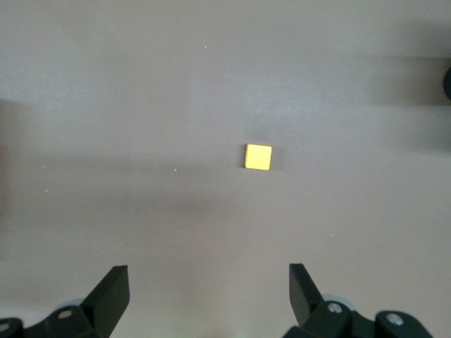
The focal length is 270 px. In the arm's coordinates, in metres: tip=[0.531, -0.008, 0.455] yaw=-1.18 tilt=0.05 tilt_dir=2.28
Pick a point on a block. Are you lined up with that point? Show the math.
Block: at (258, 157)
Going straight down, the gripper lands at: (230, 169)
Offset right in the image ≈ 0.058 m
Offset up in the image ≈ 0.031 m
Image right, in the arm's axes = (cos(yaw), sin(yaw)) = (cos(-1.18), sin(-1.18)) = (0.381, -0.925)
Image up, in the arm's axes = (-sin(yaw), cos(yaw)) = (0.925, 0.381)
Move = offset right * image right + offset up * image up = 0.058 * (0.381, -0.925) + 0.031 * (0.925, 0.381) = (0.051, -0.042) m
Goal = tip + move = (0.531, -0.008) + (0.051, -0.042) = (0.582, -0.050) m
Length of the move = sqrt(0.051^2 + (-0.042)^2) = 0.066 m
Lined up (within 0.02 m)? 0.066 >= 0.02, so no
